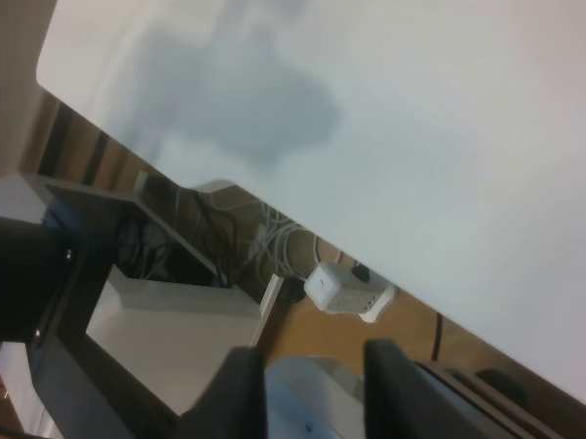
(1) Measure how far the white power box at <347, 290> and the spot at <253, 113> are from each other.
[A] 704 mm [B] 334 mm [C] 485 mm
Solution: C
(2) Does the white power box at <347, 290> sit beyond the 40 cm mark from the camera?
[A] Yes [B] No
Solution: A
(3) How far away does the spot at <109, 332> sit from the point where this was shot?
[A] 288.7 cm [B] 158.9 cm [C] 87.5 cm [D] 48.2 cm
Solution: C
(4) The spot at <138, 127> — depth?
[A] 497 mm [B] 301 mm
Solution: A
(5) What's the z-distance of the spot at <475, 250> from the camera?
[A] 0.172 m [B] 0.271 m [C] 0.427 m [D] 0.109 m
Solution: B
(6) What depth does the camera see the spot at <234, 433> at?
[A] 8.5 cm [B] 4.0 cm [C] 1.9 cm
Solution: A
